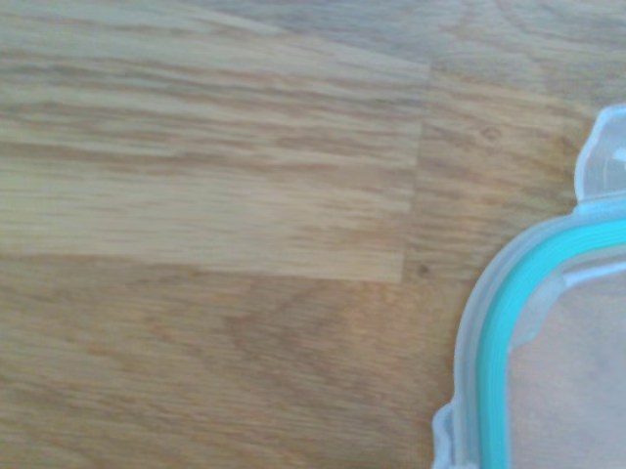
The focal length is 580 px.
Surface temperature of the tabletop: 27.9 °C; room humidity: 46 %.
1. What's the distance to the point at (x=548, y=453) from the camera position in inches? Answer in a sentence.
As far as I can tell, the point at (x=548, y=453) is 6.4 in from the camera.
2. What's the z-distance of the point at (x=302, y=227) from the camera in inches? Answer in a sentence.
The point at (x=302, y=227) lies at roughly 4.9 in from the camera.
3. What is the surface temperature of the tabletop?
27.9 °C
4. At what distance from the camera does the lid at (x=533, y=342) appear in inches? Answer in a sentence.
The lid at (x=533, y=342) appears at a camera distance of 6.2 in.
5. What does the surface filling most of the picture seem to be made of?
It seems to be made of wood, or something with a wood-look finish.
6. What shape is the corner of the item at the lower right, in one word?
Rounded
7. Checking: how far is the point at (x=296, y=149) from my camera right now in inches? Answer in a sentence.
The distance between the lens and the point at (x=296, y=149) is 4.9 in.
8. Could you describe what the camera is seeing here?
A wooden surface with visible grain and joined boards fills most of the view. At the lower right, partly out of frame, is a clear plastic lid with a turquoise seal and clip tabs, and the picture is slightly blurry.
